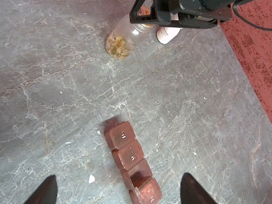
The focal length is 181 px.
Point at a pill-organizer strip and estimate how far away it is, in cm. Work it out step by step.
Pixel: (125, 141)
Edges: (121, 173), (147, 162)
Apparent size = √((147 - 121)² + (173 - 162)²) = 28 px
Real size ≈ 4.1 cm
Depth = focal length · real size / apparent size = 181 · 4.1 / 28 = 26.5 cm
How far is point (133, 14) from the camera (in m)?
0.257
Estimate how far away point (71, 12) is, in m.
0.335
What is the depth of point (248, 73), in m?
0.656
